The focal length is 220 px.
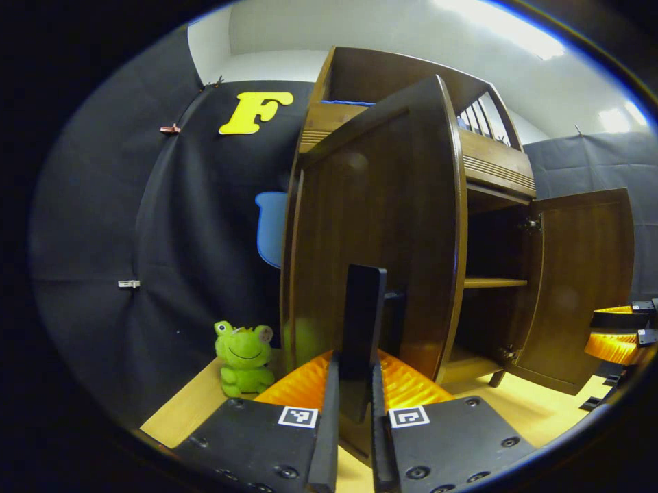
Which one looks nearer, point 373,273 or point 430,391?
point 430,391

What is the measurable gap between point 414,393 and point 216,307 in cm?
87.0

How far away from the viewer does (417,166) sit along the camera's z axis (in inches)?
5.51

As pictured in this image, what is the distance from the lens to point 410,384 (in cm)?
7.9

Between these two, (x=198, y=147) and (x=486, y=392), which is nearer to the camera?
(x=486, y=392)

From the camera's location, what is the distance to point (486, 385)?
39.5 cm

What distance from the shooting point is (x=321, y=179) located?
300 millimetres

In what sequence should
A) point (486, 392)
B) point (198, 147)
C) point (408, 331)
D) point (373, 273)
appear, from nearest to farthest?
point (373, 273), point (408, 331), point (486, 392), point (198, 147)

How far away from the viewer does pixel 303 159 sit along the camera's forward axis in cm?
35.9

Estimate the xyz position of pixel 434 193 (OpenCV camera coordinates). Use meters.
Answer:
(0.067, -0.039, 0.125)

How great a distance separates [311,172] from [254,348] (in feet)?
1.470

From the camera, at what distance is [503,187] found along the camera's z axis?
0.359 m

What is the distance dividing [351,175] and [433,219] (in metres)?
0.128

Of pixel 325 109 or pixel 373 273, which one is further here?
pixel 325 109

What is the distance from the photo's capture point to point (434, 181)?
12.5 centimetres

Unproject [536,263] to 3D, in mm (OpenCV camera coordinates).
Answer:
(481, 44, 340)

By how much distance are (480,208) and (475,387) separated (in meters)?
0.618

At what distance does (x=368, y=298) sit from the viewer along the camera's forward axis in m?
0.108

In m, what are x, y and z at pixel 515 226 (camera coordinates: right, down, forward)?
(0.488, -0.062, 0.425)

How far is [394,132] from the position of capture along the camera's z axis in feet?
0.537

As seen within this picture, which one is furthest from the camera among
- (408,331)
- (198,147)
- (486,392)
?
(198,147)

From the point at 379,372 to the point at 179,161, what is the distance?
1.053 metres

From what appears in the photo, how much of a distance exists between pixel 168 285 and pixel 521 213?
3.995ft
